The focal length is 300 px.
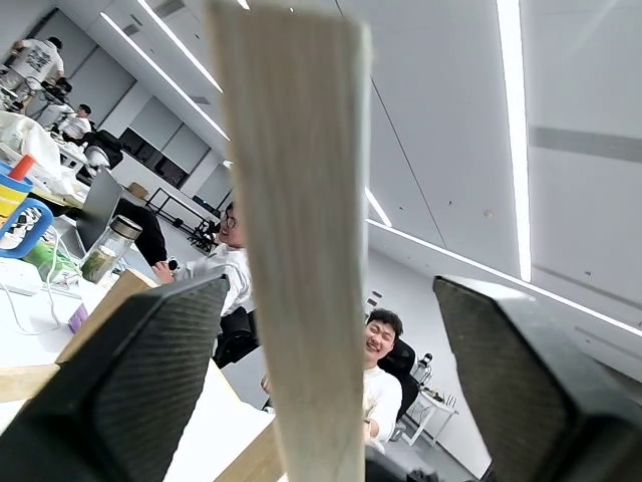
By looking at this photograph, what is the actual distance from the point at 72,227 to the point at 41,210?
2.330 feet

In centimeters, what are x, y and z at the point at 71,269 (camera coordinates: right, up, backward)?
(-55.9, -1.4, -66.5)

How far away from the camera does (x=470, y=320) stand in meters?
0.07

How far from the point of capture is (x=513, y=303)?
6.5cm

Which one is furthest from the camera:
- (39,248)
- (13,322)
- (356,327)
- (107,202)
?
(107,202)

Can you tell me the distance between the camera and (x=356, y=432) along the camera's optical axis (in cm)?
8.6

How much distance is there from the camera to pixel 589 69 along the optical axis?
158.6 centimetres

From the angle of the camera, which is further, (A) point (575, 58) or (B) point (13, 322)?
(A) point (575, 58)

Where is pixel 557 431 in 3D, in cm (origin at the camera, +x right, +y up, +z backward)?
(3.6, -2.6, -4.8)

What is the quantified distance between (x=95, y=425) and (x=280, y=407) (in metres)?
0.04

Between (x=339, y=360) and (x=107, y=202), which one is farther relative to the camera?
(x=107, y=202)

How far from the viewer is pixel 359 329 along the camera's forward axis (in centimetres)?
7.8

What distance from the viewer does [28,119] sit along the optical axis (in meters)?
1.23

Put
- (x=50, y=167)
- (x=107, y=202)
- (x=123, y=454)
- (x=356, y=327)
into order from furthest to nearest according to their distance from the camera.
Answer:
(x=50, y=167), (x=107, y=202), (x=356, y=327), (x=123, y=454)

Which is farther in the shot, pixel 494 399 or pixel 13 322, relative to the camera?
pixel 13 322

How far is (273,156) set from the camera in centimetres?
6.0

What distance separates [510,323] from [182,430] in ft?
0.25

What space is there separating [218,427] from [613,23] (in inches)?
87.18

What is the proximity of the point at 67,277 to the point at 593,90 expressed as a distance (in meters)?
2.46

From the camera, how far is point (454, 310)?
0.09m

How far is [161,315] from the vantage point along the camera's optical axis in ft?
0.21

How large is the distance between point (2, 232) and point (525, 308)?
24.62 inches

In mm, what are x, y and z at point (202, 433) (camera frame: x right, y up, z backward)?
(-221, -299, -536)
